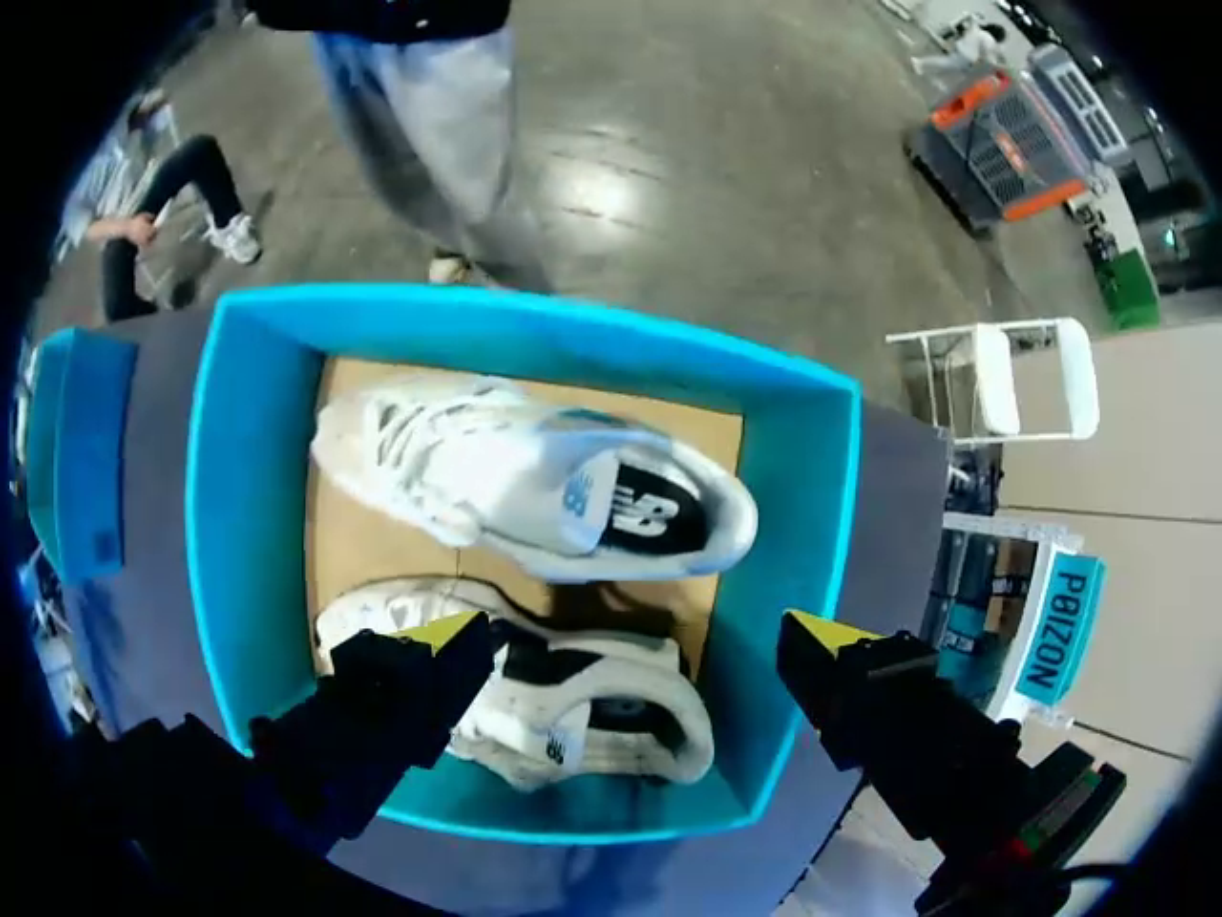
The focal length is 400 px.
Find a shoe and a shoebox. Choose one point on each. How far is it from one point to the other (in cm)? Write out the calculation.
Shoe: at (583, 495), depth ≈ 19.9 cm
Shoebox: at (468, 335), depth ≈ 19.5 cm
Difference in the image plane ≈ 10.7 cm
Depth difference = 19.9 - 19.5 = 0.4 cm
Total distance = √(difference in the image plane² + depth difference²) = √(10.7² + 0.4²) = 10.7 cm
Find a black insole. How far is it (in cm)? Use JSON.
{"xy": [659, 516], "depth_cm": 26.3}
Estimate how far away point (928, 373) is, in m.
1.281
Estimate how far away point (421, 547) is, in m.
0.270
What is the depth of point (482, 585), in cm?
27.5
